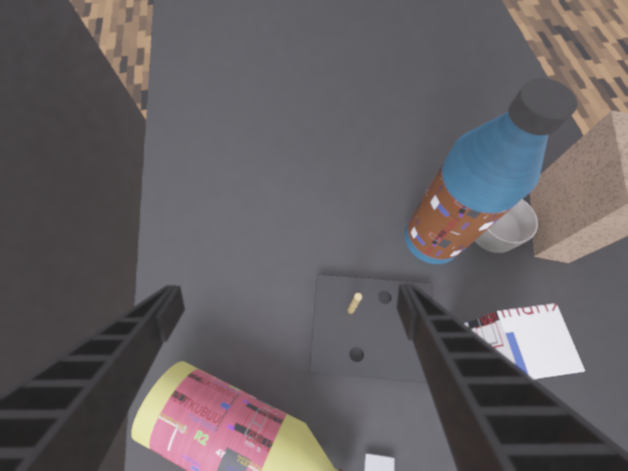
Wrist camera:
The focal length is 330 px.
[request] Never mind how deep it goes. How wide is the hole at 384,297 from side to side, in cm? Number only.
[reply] 1.3
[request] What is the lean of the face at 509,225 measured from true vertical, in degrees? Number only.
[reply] 90
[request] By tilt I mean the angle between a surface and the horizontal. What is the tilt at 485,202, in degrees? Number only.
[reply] 90
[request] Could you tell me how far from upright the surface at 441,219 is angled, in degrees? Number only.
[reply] 0
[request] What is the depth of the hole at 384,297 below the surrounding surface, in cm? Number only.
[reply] 0.7
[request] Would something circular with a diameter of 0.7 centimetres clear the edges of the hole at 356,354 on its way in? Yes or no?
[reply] yes
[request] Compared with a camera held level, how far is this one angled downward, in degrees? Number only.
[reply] 66
